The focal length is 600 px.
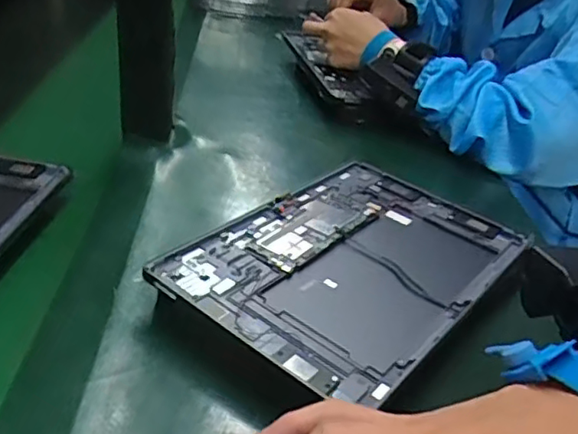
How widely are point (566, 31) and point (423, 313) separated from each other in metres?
0.35

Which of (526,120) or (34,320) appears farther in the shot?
(526,120)

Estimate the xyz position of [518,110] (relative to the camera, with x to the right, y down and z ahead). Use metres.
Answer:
(0.211, -0.098, 0.554)

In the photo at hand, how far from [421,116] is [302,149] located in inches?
4.83

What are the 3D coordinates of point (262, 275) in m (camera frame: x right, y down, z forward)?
(-0.017, 0.038, 0.389)

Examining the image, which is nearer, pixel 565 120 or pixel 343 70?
pixel 565 120

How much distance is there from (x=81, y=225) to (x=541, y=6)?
1.642 ft

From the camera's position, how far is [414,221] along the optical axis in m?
0.47

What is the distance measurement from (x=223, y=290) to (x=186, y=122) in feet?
0.91

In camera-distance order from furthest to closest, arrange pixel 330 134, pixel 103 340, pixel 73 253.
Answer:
pixel 330 134
pixel 73 253
pixel 103 340

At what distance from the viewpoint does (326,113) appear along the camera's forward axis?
627 mm

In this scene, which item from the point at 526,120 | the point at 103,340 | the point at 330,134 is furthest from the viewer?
the point at 330,134

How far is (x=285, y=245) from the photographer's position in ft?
1.35

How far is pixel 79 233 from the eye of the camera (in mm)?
432

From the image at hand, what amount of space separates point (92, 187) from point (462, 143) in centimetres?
34.5

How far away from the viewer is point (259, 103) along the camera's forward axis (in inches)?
25.89

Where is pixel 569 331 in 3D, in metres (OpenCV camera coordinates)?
(0.141, 0.057, 0.304)

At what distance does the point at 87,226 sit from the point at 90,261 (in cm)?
4.1

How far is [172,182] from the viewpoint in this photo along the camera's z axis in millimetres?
509

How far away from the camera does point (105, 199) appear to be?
1.555 feet

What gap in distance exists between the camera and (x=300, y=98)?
2.182 ft

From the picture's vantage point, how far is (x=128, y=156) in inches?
20.79

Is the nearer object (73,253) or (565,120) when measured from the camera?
(73,253)
